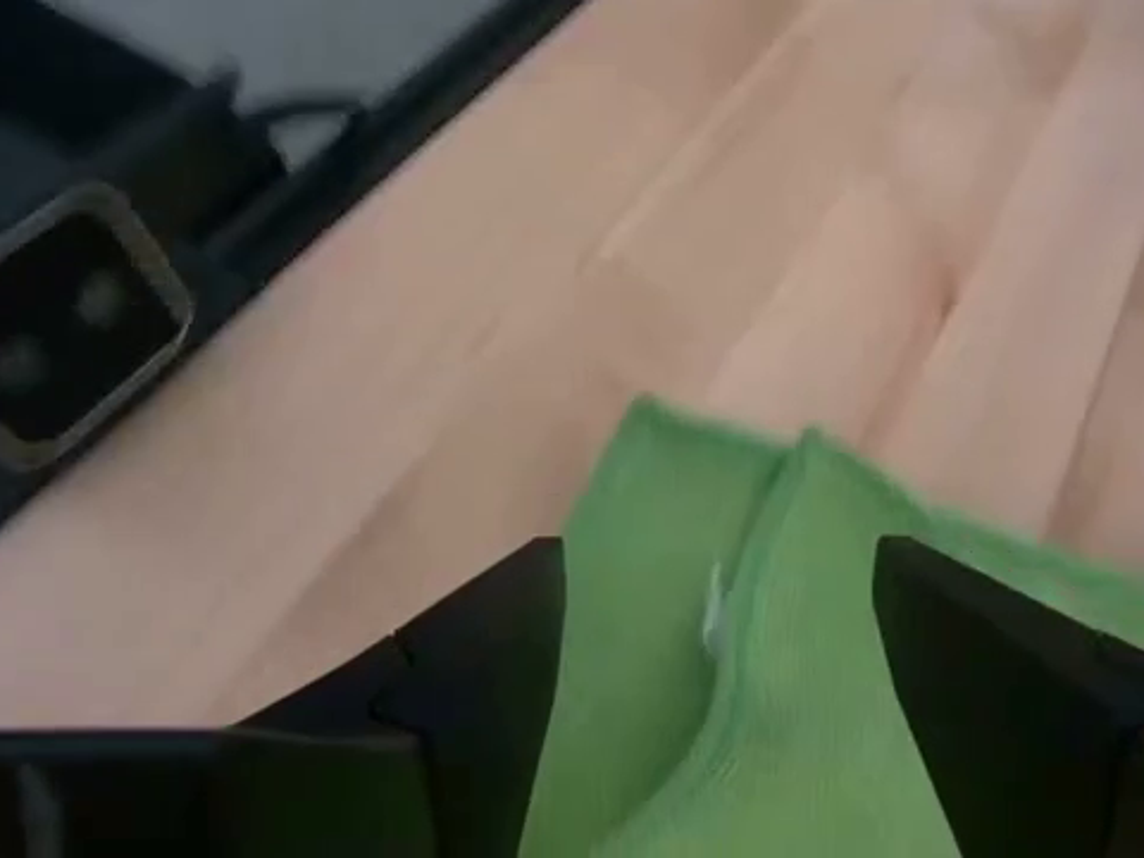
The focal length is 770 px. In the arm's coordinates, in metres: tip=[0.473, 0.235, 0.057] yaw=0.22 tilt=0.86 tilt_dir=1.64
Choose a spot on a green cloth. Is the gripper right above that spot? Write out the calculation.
Green cloth: pixel (730, 749)
Spot straight below the gripper: (655, 661)
Gap right in the image ≈ 0.017 m
Gap up in the image ≈ -0.017 m
Image right, in the arm's axes = (cos(yaw), sin(yaw)) = (cos(0.22), sin(0.22)) = (0.976, 0.218)
Image up, in the arm's axes = (-sin(yaw), cos(yaw)) = (-0.218, 0.976)
Move = gap right · image right + gap up · image up = 0.017 · (0.976, 0.218) + (-0.017) · (-0.218, 0.976) = (0.020, -0.013) m
Goal = tip + move = (0.473, 0.235) + (0.020, -0.013) = (0.493, 0.222) m
Length of the move = √(0.020² + (-0.013)²) = 0.024 m
Lined up (within 0.02 m)? 0.024 ≥ 0.02, so no
